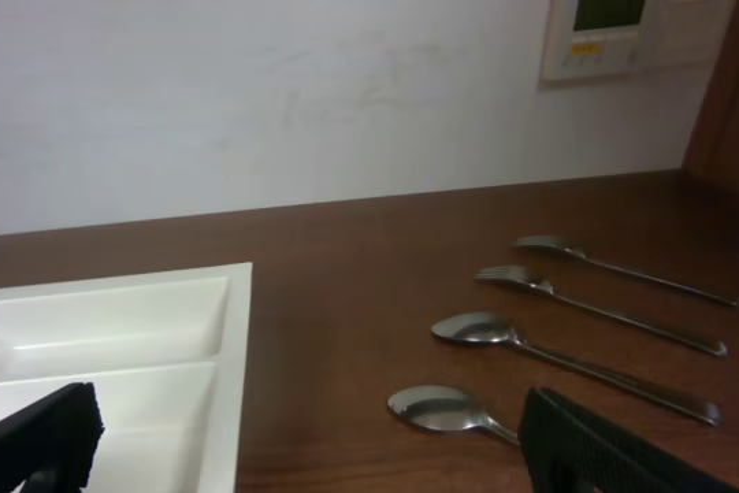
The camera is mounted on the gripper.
Compared with the fingertips, the shiny metal spoon at pixel (x=433, y=406) sits off to the side by 88 millimeters right.
Moving straight along its axis, the tool tip reaches the level of the shiny metal spoon at pixel (x=433, y=406) after 163 millimeters.
